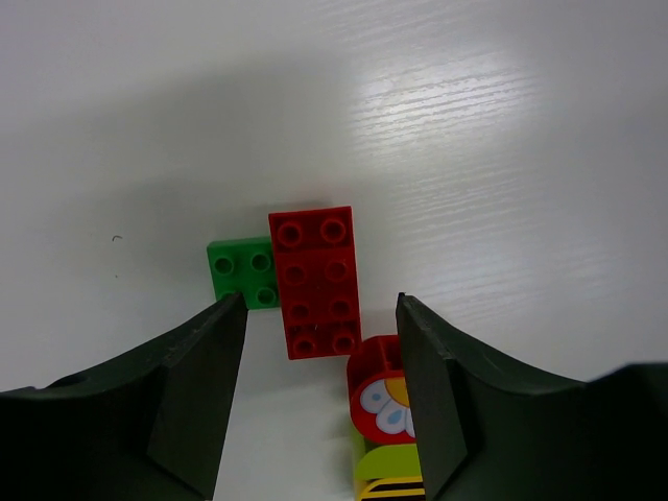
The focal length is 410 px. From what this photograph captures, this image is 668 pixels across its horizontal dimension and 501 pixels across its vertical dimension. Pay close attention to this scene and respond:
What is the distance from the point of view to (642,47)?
0.545 ft

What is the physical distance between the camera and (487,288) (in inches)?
7.72

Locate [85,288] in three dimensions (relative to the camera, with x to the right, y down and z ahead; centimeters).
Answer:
(-11.9, 1.8, 19.0)

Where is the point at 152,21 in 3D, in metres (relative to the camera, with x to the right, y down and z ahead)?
(-0.072, -0.090, 0.158)

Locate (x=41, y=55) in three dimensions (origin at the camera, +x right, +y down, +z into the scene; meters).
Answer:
(-0.118, -0.077, 0.161)

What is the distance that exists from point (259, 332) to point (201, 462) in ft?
0.328

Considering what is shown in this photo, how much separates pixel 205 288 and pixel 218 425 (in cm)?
8.8

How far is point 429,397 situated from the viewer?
0.312 ft

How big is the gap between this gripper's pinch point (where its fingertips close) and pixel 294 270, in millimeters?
18

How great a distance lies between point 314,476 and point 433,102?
0.203 metres

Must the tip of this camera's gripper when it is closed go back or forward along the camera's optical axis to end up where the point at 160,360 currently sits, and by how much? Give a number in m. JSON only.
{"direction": "back", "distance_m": 0.064}

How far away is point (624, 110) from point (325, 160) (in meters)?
0.130

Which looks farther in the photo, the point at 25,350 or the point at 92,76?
the point at 25,350

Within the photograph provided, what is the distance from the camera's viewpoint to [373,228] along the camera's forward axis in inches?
7.31

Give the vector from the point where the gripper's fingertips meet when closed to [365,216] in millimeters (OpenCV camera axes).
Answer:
(19, -34, 35)

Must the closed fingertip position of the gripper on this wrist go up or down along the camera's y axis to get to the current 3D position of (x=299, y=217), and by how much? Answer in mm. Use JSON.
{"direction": "up", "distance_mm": 31}

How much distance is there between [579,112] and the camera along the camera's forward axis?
6.81 inches

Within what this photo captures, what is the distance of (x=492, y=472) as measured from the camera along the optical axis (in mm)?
64

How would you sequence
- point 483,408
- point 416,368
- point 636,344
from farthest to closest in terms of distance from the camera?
point 636,344 > point 416,368 > point 483,408

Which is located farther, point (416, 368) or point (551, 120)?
point (551, 120)

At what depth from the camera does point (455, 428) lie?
0.241ft

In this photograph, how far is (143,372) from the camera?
0.251 feet

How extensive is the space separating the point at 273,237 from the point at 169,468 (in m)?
0.090

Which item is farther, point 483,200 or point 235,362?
point 483,200

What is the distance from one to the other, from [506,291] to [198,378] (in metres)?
0.152

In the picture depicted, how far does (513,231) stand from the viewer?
0.188 metres

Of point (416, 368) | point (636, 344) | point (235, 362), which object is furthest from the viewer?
point (636, 344)
